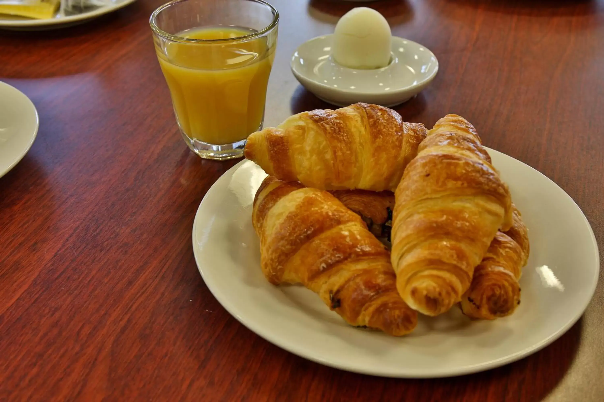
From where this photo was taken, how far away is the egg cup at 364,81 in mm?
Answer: 629
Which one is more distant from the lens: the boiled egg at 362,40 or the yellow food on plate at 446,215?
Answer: boiled egg
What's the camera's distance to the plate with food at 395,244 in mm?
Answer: 401
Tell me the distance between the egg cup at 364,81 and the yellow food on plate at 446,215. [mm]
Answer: 262
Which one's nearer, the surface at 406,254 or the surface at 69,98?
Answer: surface at 406,254
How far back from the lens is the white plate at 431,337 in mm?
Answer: 384
